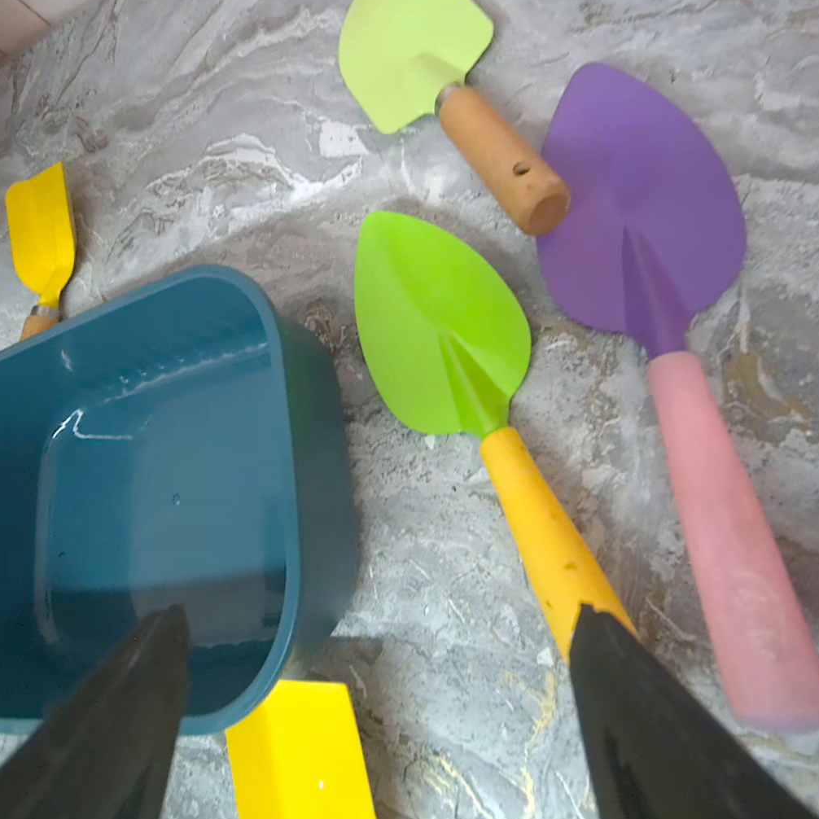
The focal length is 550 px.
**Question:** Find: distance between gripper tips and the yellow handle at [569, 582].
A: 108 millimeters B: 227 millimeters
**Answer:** A

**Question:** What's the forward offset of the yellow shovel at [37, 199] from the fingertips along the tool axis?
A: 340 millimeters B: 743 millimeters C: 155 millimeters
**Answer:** A

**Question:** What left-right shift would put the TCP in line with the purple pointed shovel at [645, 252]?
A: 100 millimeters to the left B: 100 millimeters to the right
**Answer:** B

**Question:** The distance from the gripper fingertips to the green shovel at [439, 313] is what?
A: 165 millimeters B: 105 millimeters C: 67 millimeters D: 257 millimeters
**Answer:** A

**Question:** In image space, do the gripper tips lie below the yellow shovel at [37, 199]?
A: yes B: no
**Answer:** A

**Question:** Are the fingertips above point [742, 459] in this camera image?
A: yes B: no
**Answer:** B

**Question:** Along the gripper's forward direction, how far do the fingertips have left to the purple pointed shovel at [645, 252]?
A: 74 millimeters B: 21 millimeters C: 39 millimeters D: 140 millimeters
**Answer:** D

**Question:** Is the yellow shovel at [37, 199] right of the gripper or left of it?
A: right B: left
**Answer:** B

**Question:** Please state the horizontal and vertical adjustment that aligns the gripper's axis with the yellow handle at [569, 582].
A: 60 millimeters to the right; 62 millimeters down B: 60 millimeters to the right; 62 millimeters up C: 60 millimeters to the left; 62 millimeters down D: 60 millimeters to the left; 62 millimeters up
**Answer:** A

